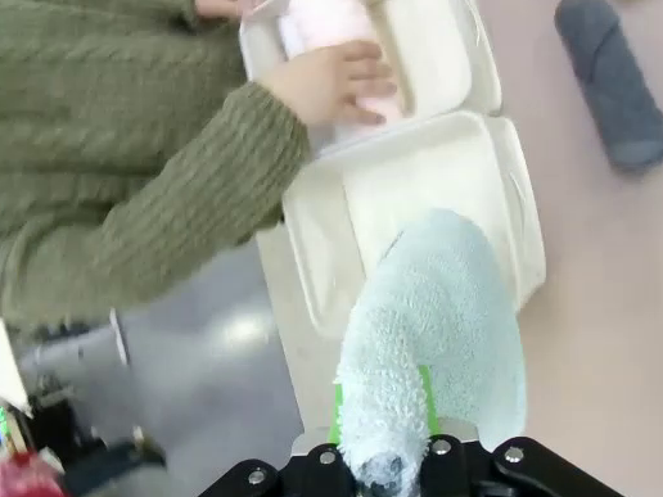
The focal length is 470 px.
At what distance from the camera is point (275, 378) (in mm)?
2172

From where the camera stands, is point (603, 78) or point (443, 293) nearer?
point (443, 293)

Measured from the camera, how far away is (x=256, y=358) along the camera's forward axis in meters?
2.22

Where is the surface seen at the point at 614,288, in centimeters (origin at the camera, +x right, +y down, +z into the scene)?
(35.7, 4.7, 51.1)

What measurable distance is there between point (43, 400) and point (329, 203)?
4.45m

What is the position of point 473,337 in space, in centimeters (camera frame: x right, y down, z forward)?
(5.7, 3.5, 18.0)

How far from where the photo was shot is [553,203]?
540mm

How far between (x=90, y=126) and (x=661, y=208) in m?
0.69

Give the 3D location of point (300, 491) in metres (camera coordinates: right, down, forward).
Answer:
(-0.007, 0.056, 0.098)

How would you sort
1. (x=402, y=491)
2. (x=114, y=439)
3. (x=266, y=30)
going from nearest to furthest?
(x=402, y=491)
(x=266, y=30)
(x=114, y=439)

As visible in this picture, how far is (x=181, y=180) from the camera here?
45.6cm

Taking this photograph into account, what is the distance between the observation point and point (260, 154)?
0.46 m

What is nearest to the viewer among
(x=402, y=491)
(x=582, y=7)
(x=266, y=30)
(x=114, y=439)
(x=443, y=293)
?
(x=402, y=491)

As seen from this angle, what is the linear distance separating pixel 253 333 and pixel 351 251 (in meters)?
1.61

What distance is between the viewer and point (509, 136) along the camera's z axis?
1.789ft

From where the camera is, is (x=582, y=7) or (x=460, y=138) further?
(x=460, y=138)

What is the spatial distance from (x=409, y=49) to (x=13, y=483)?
3474 mm

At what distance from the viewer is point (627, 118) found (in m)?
0.41

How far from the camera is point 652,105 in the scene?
399 mm

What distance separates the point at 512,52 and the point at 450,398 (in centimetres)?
51.4

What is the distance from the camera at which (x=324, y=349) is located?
1926mm

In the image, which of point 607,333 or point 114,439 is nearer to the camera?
point 607,333

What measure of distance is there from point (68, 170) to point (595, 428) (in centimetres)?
76.7
